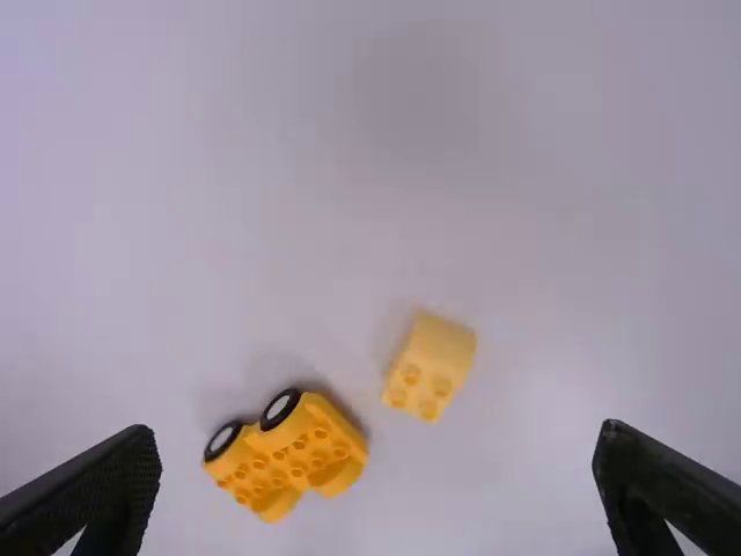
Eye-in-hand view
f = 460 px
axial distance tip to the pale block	4.4in
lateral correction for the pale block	right
